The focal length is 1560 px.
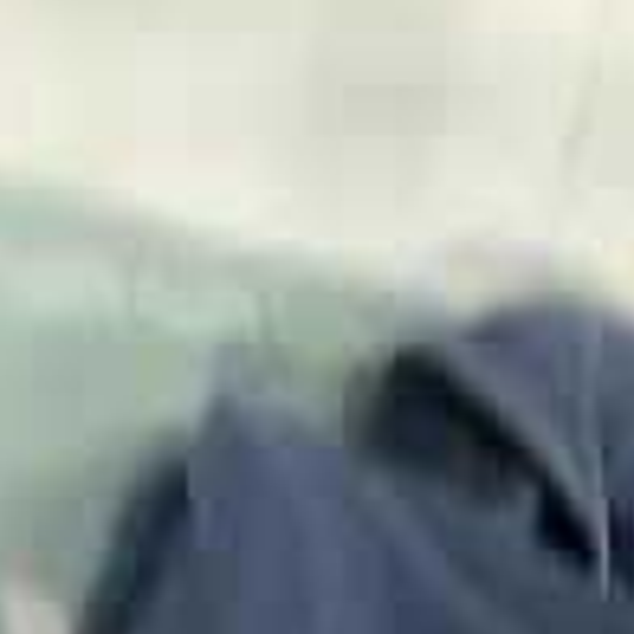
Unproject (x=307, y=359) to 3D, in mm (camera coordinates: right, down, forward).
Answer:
(-2, 10, 352)

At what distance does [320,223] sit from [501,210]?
53 mm

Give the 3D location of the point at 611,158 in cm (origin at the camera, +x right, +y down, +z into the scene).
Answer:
(7.5, -4.1, 40.1)

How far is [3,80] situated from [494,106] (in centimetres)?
12.4

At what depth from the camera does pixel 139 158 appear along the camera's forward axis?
329 millimetres

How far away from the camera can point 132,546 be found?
32.9 centimetres

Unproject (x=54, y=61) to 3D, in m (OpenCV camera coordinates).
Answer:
(-0.052, -0.051, 0.319)

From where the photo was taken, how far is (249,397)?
344 mm

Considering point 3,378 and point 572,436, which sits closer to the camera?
point 3,378

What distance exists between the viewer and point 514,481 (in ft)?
1.257

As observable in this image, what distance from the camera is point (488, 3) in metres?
0.378

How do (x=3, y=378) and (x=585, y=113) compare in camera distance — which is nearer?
(x=3, y=378)

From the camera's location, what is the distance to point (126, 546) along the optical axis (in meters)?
0.328

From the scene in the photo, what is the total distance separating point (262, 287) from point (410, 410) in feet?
0.164

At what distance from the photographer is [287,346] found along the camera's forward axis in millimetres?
349

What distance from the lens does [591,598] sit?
39.0 centimetres

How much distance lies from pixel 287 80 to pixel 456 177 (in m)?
0.050

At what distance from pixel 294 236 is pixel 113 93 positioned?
0.052m

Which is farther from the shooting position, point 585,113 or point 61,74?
point 585,113

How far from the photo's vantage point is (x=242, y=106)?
0.342 meters

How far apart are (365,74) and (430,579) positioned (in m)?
0.118
